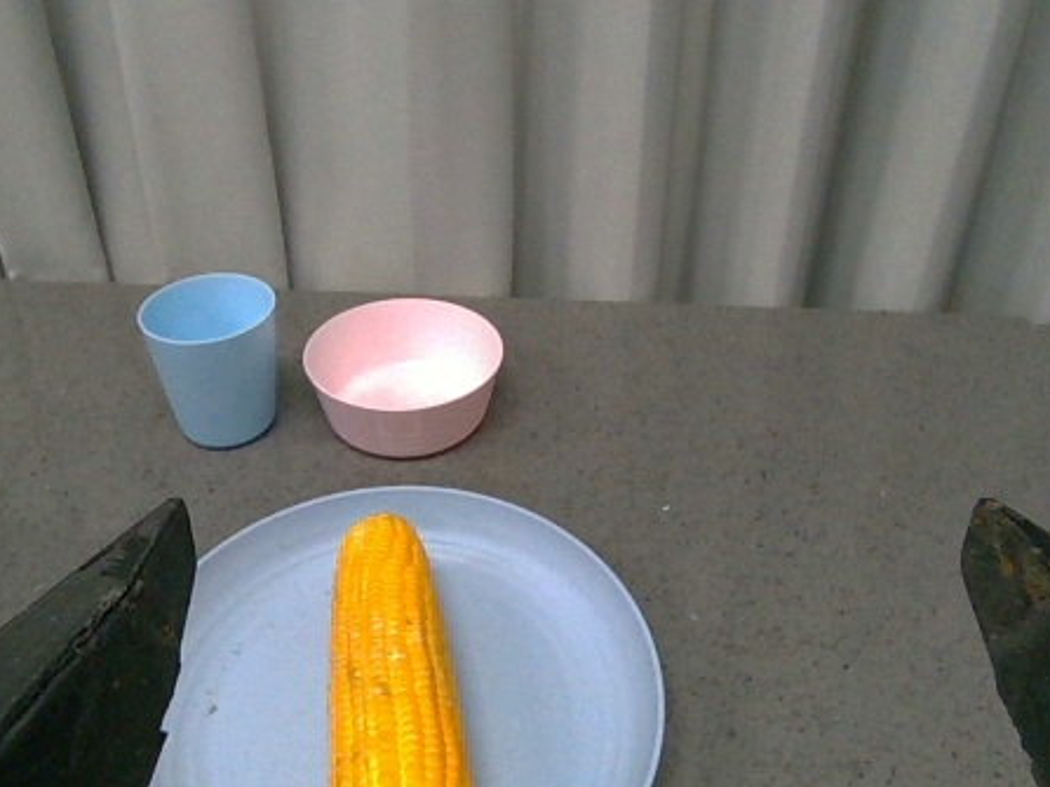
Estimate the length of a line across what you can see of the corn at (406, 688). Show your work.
Real size ≈ 4.9 cm
Edge pixels: (330, 688), (456, 688)
Apparent size = 456 − 330 = 126 px
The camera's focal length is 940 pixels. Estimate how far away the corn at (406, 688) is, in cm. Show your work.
Depth = focal length × real size ÷ apparent size = 940 × 4.9 ÷ 126 = 36.6 cm
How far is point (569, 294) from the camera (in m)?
0.730
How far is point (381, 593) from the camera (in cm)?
39.4
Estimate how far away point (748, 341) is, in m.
0.664
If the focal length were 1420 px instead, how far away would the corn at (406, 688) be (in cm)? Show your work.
Depth = focal length × real size ÷ apparent size = 1420 × 4.9 ÷ 126 = 55.2 cm
